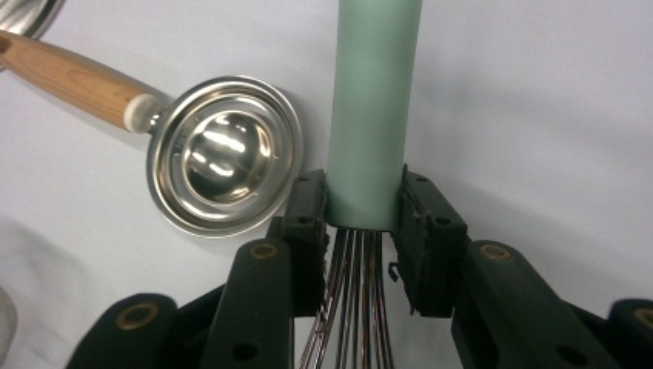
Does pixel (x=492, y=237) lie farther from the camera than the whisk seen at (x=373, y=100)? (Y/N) Y.
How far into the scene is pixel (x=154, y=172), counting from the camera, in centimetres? 15.2 cm.
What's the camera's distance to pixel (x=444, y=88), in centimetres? 15.0 cm.
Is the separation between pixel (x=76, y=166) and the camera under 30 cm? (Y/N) Y.
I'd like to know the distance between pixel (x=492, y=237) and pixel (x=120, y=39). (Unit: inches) 8.6 in.
